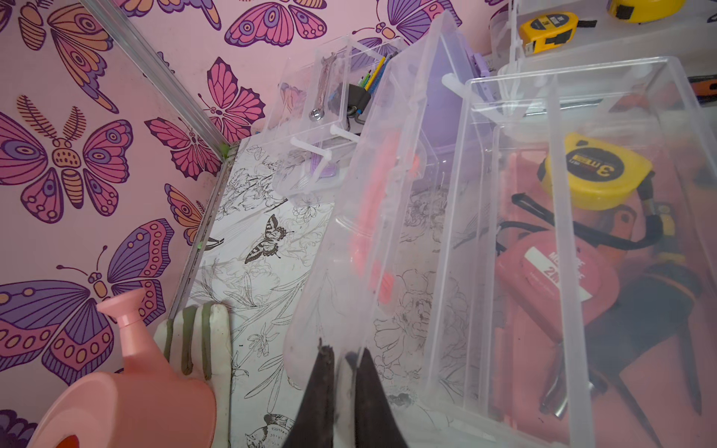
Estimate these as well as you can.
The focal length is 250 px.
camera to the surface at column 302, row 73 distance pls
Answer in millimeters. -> roughly 511 mm
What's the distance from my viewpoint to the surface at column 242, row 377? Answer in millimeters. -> roughly 310 mm
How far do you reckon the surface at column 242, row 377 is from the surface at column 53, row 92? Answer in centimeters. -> roughly 47.8 cm
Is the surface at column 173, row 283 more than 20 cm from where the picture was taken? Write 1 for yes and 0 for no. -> 1
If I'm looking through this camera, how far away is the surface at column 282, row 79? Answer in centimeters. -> roughly 54.3 cm
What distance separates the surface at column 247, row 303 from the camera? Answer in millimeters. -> roughly 370 mm
